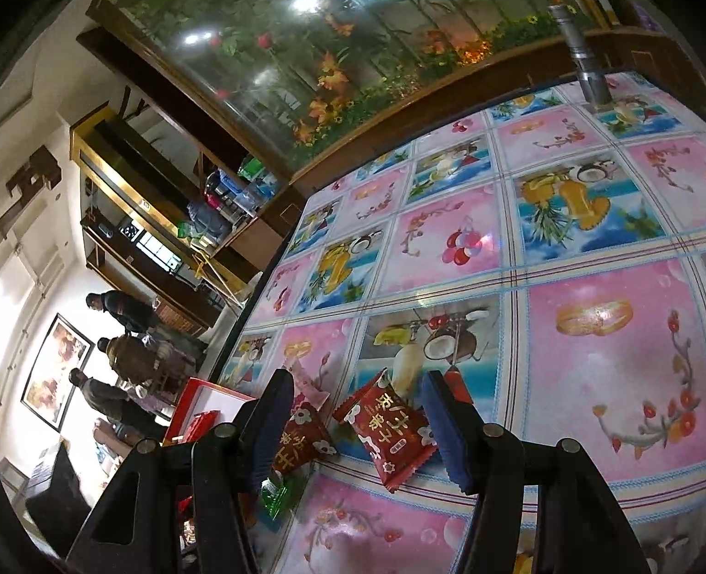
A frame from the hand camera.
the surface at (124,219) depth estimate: 320.2 centimetres
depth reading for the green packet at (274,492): 17.5 centimetres
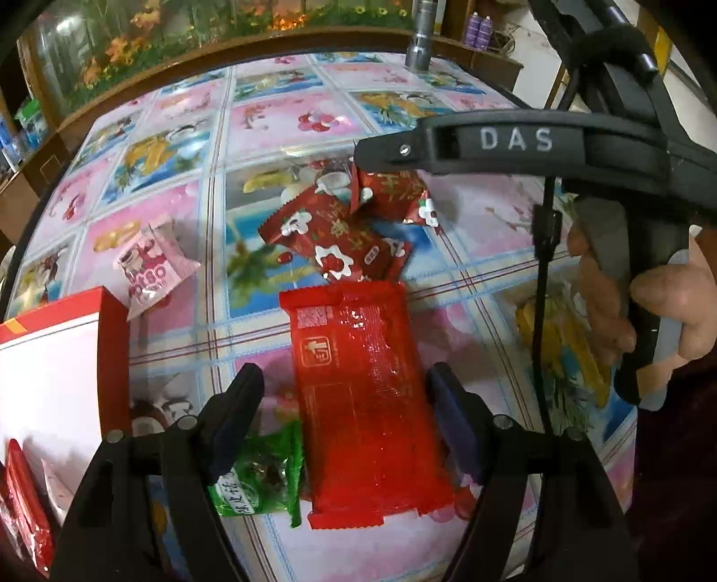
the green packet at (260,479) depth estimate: 9.5 centimetres
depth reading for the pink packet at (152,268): 12.3 centimetres
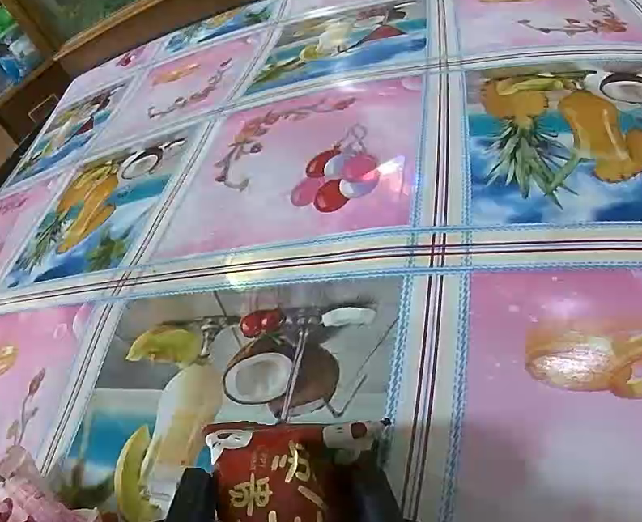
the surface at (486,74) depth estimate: 24.3 centimetres
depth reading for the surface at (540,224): 16.3 centimetres
